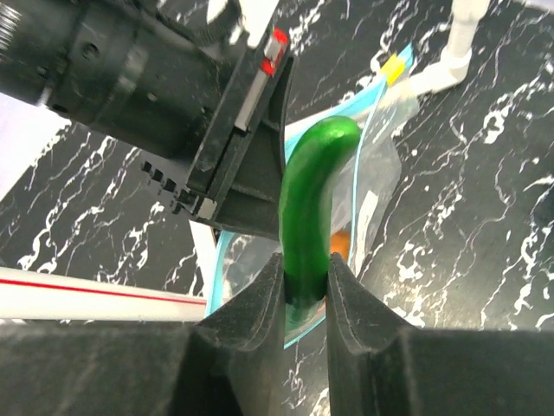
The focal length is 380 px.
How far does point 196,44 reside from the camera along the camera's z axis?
0.184 metres

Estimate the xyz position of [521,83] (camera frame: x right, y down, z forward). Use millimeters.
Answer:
(301, -153, 434)

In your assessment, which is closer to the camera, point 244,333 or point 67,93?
point 244,333

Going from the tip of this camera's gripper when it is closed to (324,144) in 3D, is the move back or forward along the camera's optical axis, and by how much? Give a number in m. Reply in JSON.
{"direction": "back", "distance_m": 0.060}

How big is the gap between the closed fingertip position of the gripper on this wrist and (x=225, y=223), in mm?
68

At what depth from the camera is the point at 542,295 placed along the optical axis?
0.364m

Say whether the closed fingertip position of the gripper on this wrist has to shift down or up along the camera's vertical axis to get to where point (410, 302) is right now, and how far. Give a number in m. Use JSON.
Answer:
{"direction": "down", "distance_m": 0.084}

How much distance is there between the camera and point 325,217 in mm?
106

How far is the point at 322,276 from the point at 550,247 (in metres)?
0.375

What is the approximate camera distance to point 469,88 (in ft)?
1.485

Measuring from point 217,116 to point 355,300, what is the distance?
0.107 metres

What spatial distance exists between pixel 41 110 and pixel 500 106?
67.9 cm

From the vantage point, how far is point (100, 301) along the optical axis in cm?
24.9

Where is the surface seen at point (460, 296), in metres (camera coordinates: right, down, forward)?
(0.199, 0.096, 0.388)

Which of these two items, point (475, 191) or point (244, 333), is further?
point (475, 191)

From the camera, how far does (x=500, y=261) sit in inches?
15.18

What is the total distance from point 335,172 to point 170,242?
453 millimetres

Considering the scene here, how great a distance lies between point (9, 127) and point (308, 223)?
2.224 ft

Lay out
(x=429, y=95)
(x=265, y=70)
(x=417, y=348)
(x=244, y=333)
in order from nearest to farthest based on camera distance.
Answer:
(x=417, y=348) → (x=244, y=333) → (x=265, y=70) → (x=429, y=95)

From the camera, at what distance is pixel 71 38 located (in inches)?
5.63

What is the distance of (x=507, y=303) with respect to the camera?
372 millimetres

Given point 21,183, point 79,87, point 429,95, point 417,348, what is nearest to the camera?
point 417,348

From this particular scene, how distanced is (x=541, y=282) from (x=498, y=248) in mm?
54

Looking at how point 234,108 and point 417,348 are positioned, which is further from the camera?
point 234,108

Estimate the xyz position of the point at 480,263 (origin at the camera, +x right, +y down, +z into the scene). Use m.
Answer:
(0.224, 0.061, 0.391)

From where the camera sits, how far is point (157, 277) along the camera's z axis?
1.662 ft

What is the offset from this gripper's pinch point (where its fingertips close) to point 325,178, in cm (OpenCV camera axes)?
(0.1, -2.8, -5.3)
